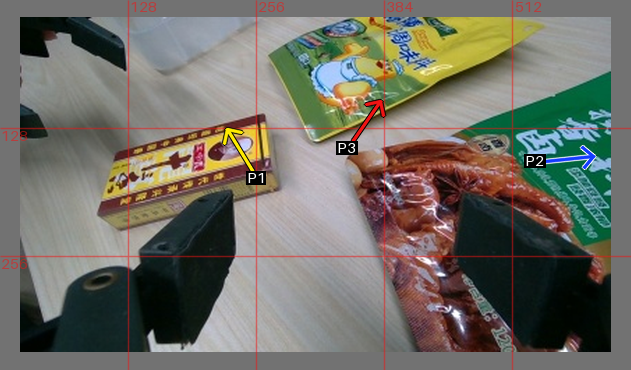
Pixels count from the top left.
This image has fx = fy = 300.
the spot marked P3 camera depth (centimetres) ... 23.5
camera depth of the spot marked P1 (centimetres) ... 22.6
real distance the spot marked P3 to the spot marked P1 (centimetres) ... 11.9
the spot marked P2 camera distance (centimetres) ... 17.8
